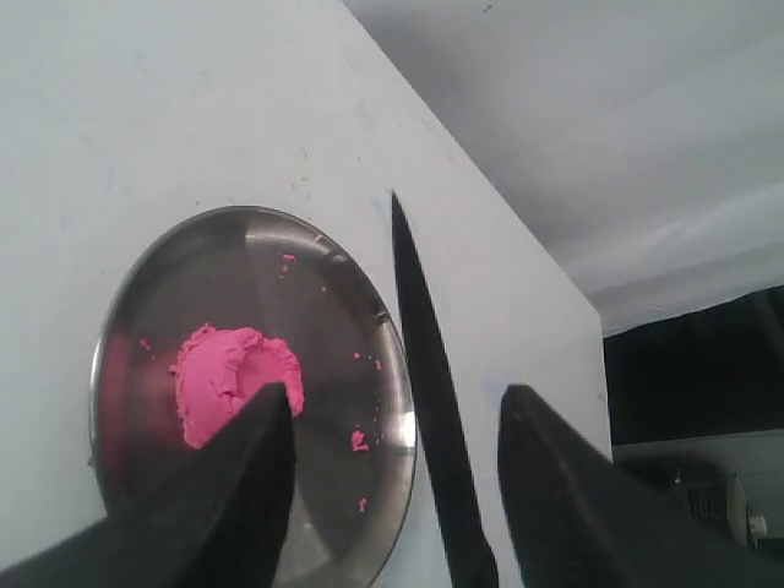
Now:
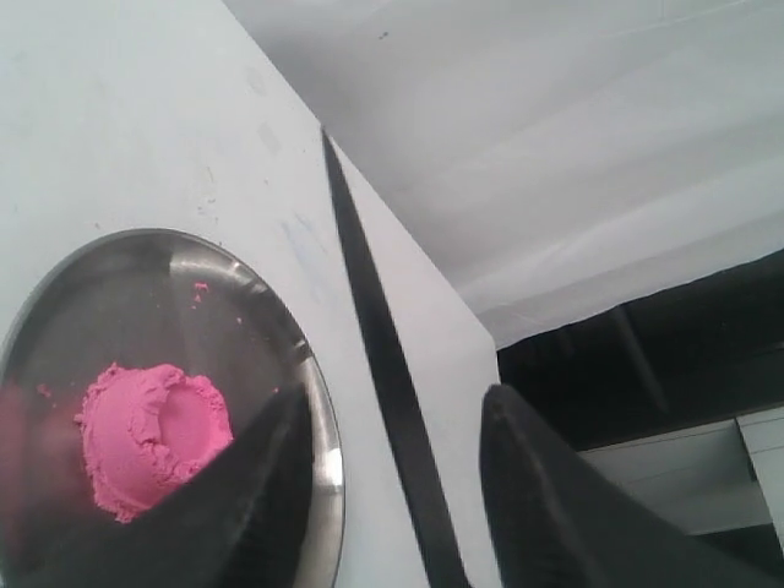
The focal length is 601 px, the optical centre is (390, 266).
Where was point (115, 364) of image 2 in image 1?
[208, 324]
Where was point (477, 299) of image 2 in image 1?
[587, 278]
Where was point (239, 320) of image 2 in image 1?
[323, 288]
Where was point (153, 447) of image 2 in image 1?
[230, 399]
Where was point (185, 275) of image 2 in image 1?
[275, 247]
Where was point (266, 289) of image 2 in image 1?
[346, 259]
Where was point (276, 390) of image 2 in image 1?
[353, 354]
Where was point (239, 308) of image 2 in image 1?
[321, 276]
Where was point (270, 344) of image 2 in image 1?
[351, 313]
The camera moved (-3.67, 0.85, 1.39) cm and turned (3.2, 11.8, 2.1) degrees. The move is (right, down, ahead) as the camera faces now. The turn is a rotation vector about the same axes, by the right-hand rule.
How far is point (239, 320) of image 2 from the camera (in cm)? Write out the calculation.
In image 1: (323, 288)
Lens distortion: small
Corrected for the turn = (323, 288) rotated by (-3.2, -11.8, -2.1) degrees = (194, 329)
Shift in x = 194 - 239 = -45 px
Pixels from centre = 194 - 390 = -196 px
Depth = (focal length × move right - pixels from centre × move ahead) / shift = (601 × (-3.67) - (-196) × 1.39) / (-45) = (-2205.67 - (-272.44)) / (-45) = -1933.23 / (-45) = 43.0 cm
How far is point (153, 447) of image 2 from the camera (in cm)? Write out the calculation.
In image 1: (230, 399)
Lens distortion: small
Corrected for the turn = (230, 399) rotated by (-3.2, -11.8, -2.1) degrees = (90, 456)
Shift in x = 90 - 153 = -63 px
Pixels from centre = 90 - 390 = -300 px
Depth = (focal length × move right - pixels from centre × move ahead) / shift = (601 × (-3.67) - (-300) × 1.39) / (-63) = (-2205.67 - (-417)) / (-63) = -1788.67 / (-63) = 28.4 cm
